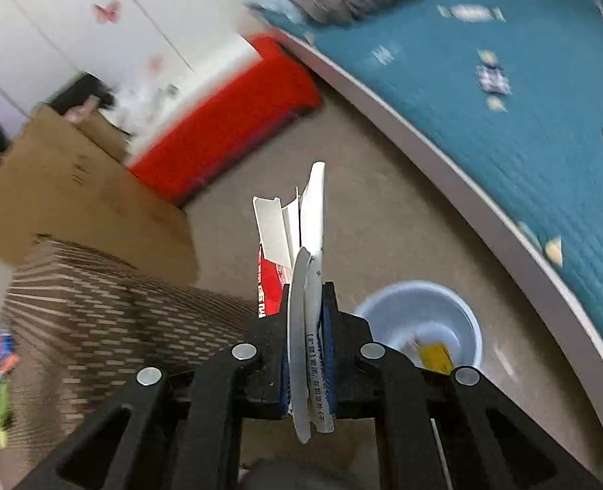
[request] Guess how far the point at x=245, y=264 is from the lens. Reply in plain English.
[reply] The range from the camera to the point at x=245, y=264 is 106.4 cm.
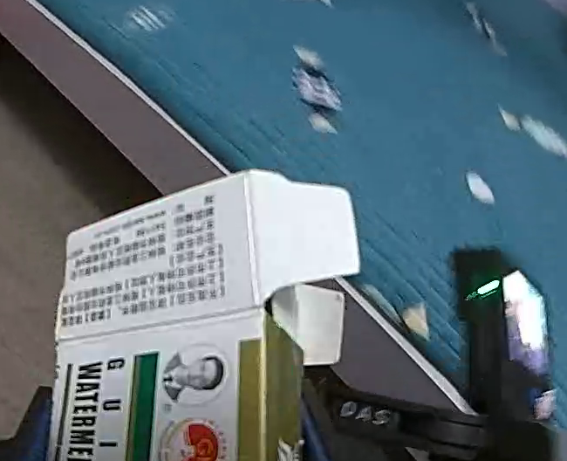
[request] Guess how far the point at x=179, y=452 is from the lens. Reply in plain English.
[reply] The range from the camera to the point at x=179, y=452 is 8.1 cm.
